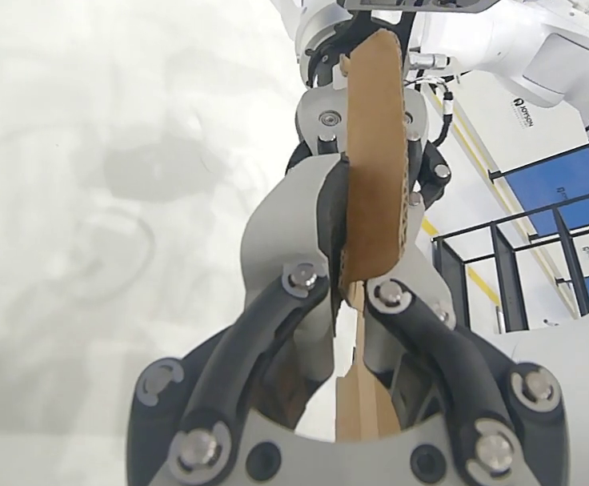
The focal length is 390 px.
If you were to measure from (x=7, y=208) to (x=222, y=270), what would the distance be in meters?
0.18

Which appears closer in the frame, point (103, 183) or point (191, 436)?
point (191, 436)

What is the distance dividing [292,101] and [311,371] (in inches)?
20.33

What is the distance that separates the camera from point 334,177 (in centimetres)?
11.4

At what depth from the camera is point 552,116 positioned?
9.884 feet

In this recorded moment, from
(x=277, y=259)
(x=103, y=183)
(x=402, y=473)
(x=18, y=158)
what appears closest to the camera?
(x=402, y=473)

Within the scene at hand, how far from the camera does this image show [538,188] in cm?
340.5

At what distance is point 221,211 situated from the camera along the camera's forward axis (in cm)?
41.2

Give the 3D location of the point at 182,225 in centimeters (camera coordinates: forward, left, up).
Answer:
(37.3, 10.4, 1.7)

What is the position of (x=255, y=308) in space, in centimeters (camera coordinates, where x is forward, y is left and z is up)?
(8.7, 0.8, -1.4)

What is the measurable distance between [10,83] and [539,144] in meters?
3.96

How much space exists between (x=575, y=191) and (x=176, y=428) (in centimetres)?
417.6

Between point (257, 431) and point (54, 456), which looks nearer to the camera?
point (257, 431)

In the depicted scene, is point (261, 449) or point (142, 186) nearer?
point (261, 449)

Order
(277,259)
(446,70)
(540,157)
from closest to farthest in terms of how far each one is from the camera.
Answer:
(277,259) → (446,70) → (540,157)

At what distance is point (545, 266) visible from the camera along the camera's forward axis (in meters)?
3.68

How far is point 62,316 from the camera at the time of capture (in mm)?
284

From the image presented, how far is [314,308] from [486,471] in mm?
45

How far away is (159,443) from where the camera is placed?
71mm

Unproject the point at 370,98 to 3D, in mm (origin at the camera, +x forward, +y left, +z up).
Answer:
(114, -23, 45)

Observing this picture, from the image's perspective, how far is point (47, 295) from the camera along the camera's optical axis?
0.28m

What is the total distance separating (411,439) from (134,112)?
0.37 meters

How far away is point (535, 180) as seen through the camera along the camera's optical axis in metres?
3.37
